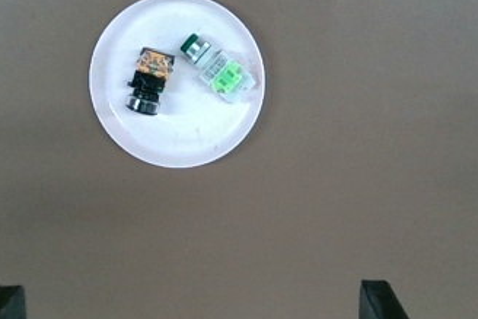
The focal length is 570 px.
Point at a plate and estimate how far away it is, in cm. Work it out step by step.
Location: (196, 127)
Endpoints: (89, 80), (264, 80)
Size in pixels = 264 - 89 = 175 px
Real size ≈ 18.6 cm
Depth = focal length × real size / size in pixels = 570 × 18.6 / 175 = 60.6 cm
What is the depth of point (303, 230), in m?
0.625
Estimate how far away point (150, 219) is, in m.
0.630
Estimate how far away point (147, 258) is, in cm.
63.5
